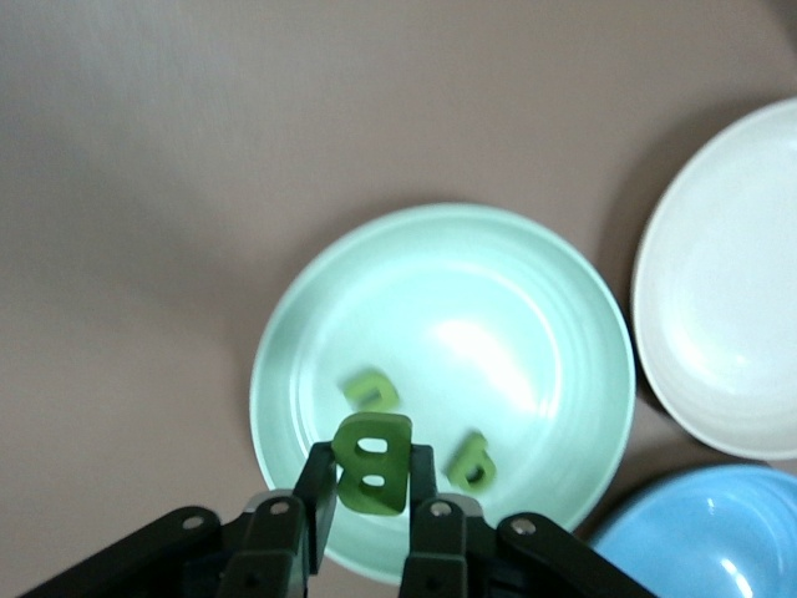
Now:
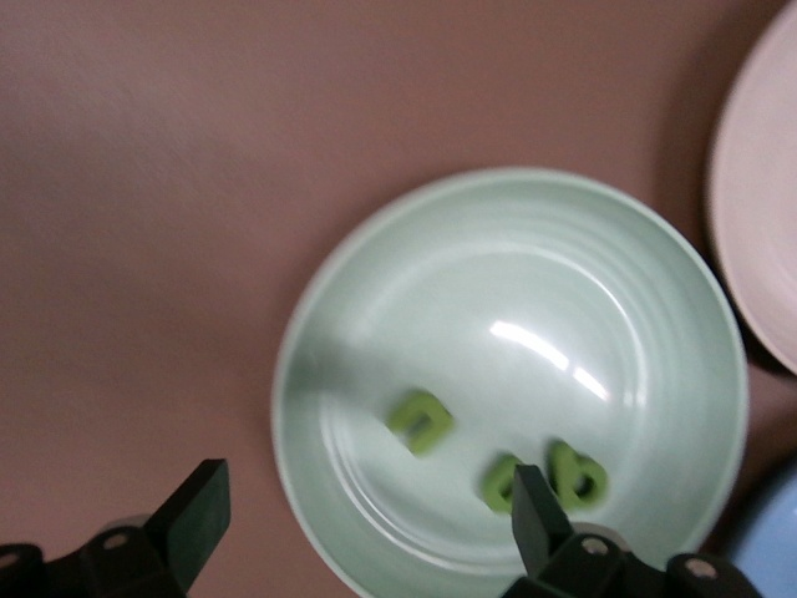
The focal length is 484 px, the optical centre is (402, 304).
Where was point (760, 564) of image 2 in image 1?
[612, 554]
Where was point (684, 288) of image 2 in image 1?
[602, 330]
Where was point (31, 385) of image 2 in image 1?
[40, 302]
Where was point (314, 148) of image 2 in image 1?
[330, 151]
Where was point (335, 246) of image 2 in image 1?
[331, 236]
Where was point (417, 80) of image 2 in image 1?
[429, 113]
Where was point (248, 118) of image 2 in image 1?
[279, 112]
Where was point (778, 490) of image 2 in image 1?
[638, 499]
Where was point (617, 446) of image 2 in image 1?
[525, 444]
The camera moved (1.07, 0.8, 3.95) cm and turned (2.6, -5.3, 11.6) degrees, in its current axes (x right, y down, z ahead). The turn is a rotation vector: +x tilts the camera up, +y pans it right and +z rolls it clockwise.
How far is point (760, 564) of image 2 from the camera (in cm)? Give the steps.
Match in image 1: (612, 554)
Lens distortion: small
With the camera's turn undone = (612, 554) rotated by (-2.6, 5.3, -11.6) degrees = (726, 540)
Shift in x = 726 - 760 = -34 px
Pixels from centre = 726 - 402 = 324 px
Depth = (focal length * move right - pixels from centre * move ahead) / shift = (484 * 1.07 - 324 * 3.95) / (-34) = (517.88 - 1279.8) / (-34) = -761.92 / (-34) = 22.4 cm
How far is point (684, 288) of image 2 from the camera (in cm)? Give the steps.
Match in image 1: (602, 330)
Lens distortion: small
With the camera's turn undone = (602, 330) rotated by (-2.6, 5.3, -11.6) degrees = (660, 306)
Shift in x = 660 - 684 = -24 px
Pixels from centre = 660 - 402 = 258 px
Depth = (focal length * move right - pixels from centre * move ahead) / shift = (484 * 1.07 - 258 * 3.95) / (-24) = (517.88 - 1019.1) / (-24) = -501.22 / (-24) = 20.9 cm
